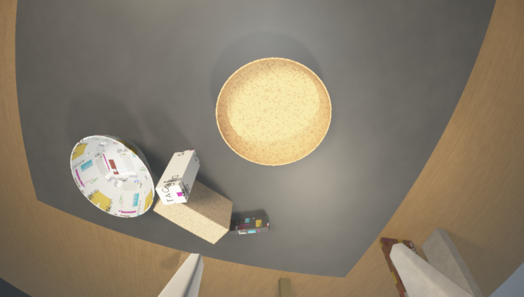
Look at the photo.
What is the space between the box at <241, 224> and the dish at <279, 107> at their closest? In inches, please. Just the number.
5
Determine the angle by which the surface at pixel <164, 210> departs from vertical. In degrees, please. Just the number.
90
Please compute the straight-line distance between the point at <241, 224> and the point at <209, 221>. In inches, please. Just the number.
3
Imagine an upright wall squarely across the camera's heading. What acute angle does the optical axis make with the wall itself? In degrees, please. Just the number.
29
